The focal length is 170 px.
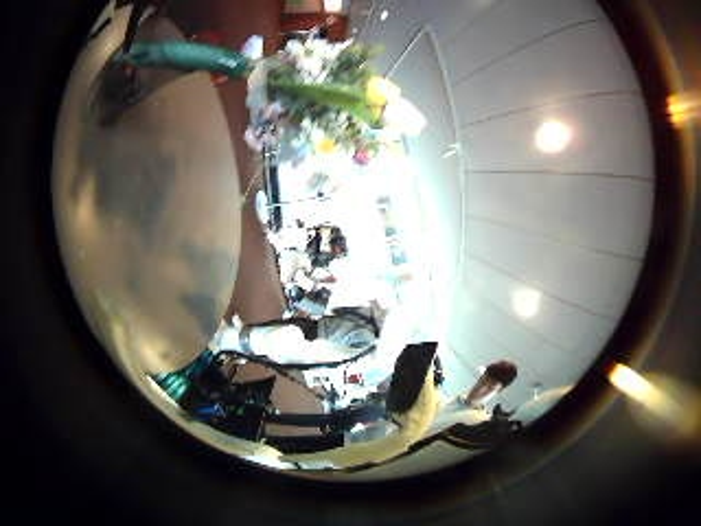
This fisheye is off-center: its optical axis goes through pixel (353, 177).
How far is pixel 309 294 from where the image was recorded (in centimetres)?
31.7

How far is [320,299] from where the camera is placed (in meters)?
0.316

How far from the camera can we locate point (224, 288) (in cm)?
40.0

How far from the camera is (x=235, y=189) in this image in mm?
645
